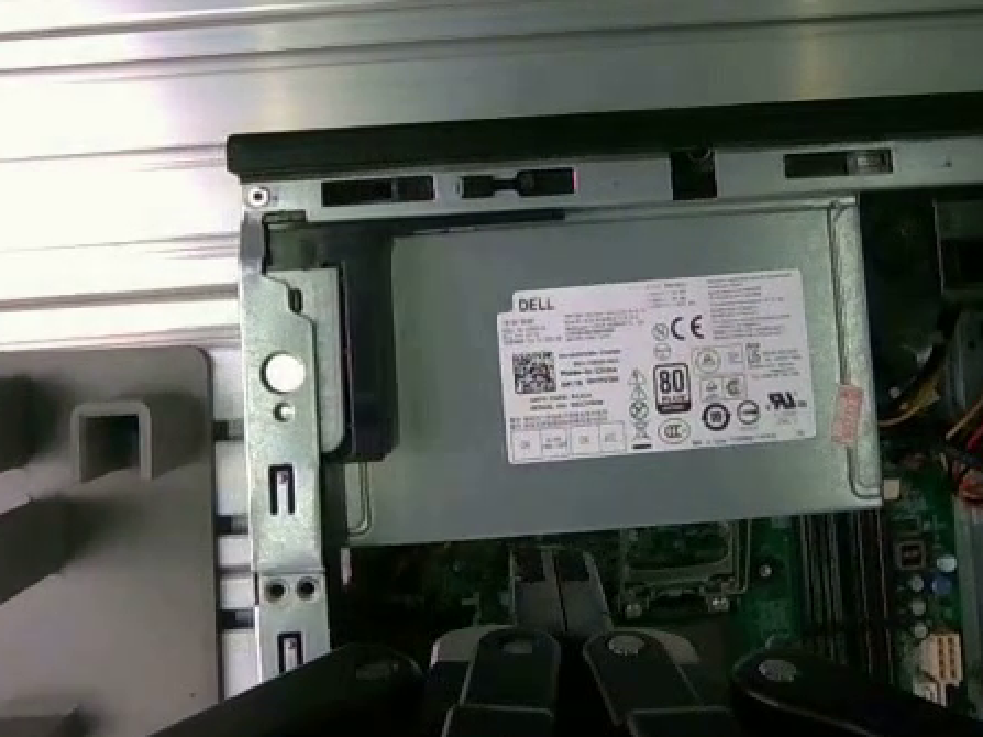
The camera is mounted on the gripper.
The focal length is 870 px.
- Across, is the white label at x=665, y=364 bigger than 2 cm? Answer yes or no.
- yes
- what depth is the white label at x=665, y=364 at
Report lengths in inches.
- Depth: 8.5 in.
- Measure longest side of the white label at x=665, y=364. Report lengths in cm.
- close to 7.7 cm
